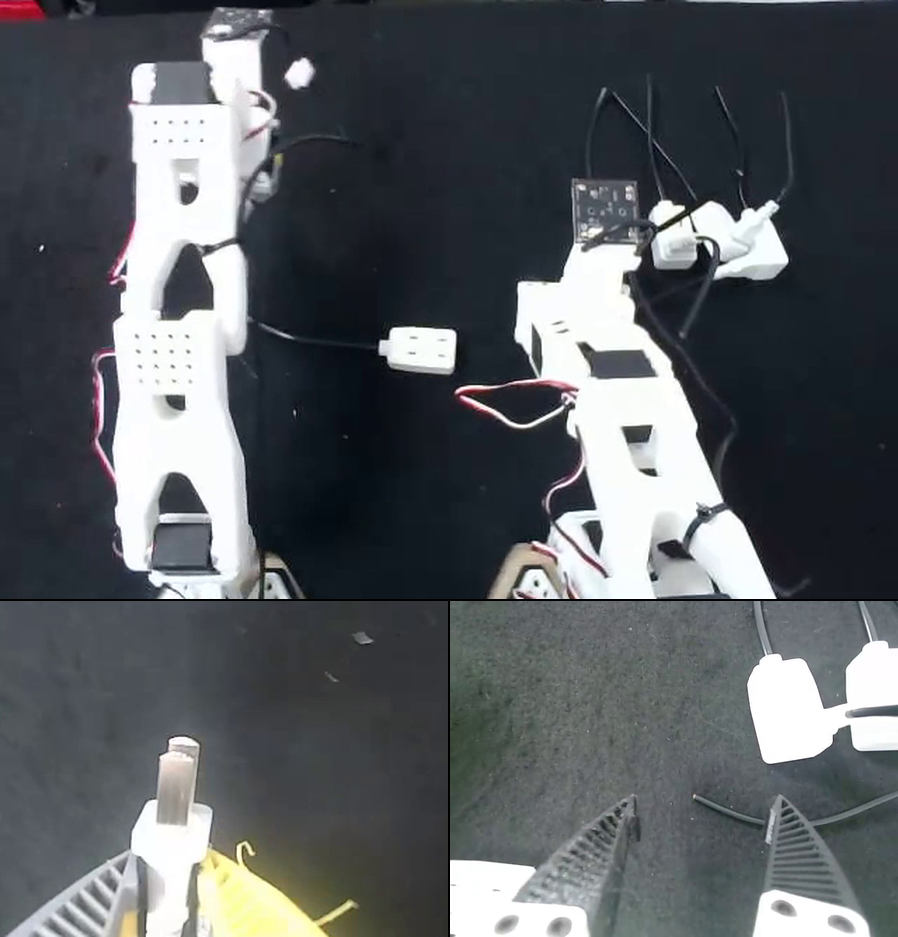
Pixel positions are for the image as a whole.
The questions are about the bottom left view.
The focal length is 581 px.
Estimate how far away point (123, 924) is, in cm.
10.8
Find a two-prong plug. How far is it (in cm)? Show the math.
Location: (173, 834)
Endpoints: (132, 852), (192, 869)
Size in the image = sqrt((192 - 132)**2 + (869 - 852)**2) = 62 px
Physical size ~ 1.3 cm
Depth = focal length * physical size / size in the image = 581 * 1.3 / 62 = 12.2 cm
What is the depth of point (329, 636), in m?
0.15
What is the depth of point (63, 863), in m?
0.17
